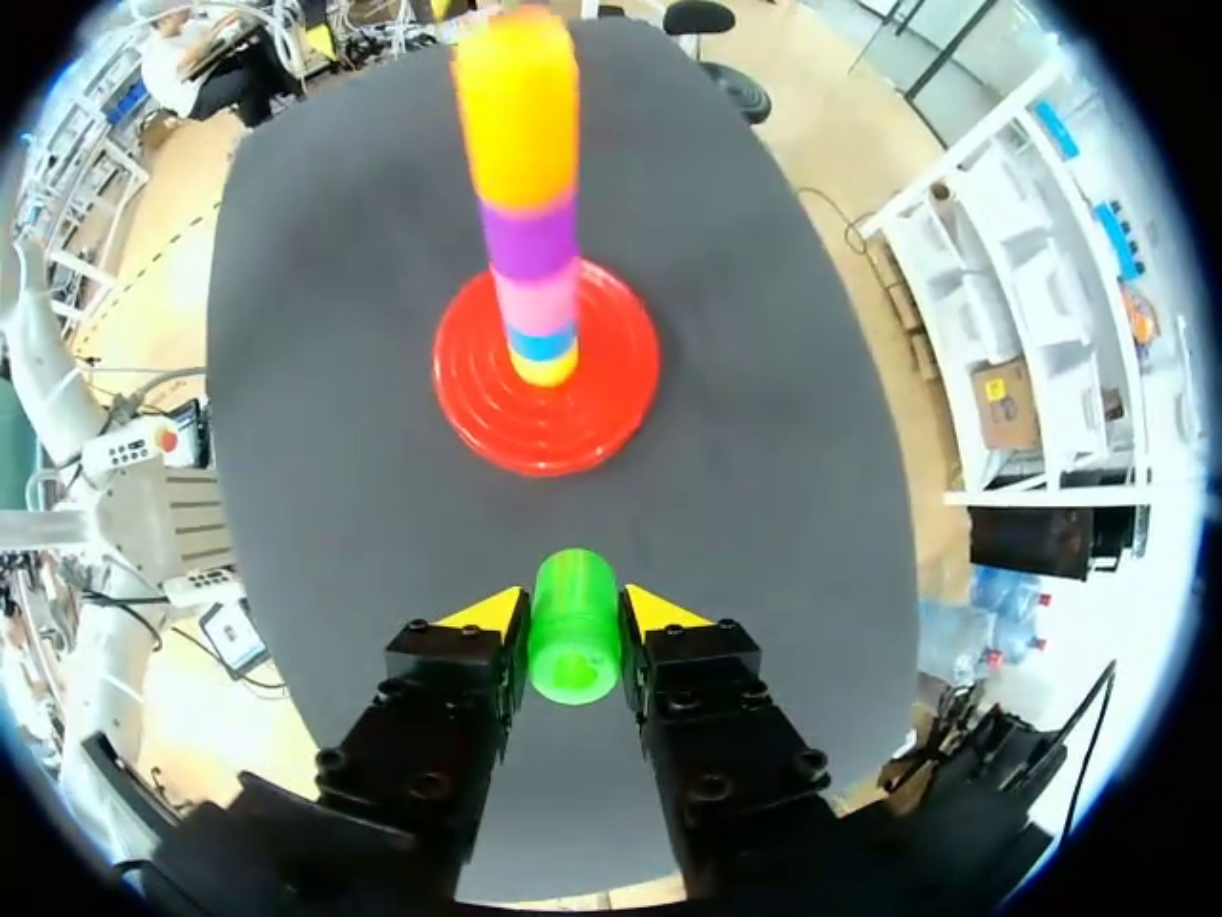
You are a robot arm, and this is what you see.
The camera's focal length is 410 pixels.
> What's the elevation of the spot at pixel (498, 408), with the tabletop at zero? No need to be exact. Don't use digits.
twenty-two millimetres
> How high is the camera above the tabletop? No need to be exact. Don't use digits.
three hundred three millimetres
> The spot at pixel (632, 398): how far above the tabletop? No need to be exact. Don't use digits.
twenty millimetres
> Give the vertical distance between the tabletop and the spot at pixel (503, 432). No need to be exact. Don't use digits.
twenty-two millimetres
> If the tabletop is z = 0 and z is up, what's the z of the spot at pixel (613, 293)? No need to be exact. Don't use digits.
twenty-one millimetres
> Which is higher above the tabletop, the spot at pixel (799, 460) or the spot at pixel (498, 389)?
the spot at pixel (498, 389)
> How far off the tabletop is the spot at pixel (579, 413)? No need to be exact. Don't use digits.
twenty millimetres
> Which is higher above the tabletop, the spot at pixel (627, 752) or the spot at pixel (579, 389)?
the spot at pixel (579, 389)
